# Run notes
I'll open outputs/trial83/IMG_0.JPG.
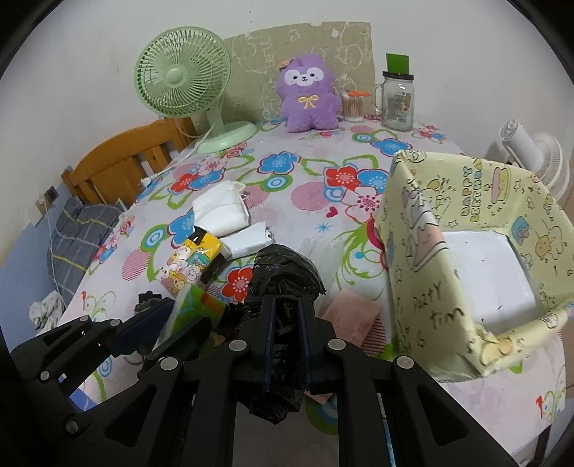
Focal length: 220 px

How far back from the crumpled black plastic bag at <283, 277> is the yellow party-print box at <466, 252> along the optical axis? 3.8 centimeters
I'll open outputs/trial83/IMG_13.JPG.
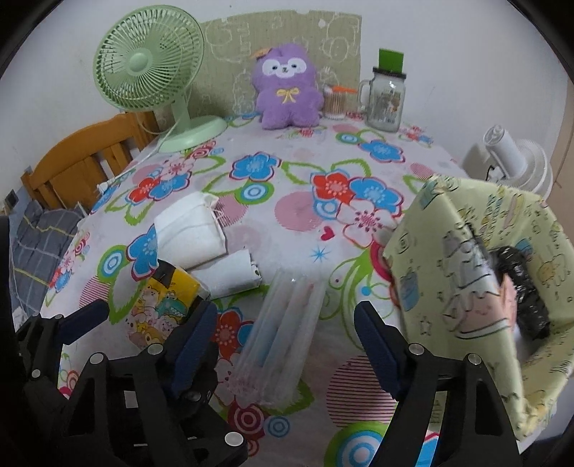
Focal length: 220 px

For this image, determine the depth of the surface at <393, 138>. 37.2 centimeters
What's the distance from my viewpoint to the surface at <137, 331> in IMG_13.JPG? 13.3 centimeters
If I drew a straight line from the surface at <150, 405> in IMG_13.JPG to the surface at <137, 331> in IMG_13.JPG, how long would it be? 11.6 centimeters
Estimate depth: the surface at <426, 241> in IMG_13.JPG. 11.6 centimeters
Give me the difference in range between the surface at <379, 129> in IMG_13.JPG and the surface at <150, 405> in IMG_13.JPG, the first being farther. 34.7 centimeters
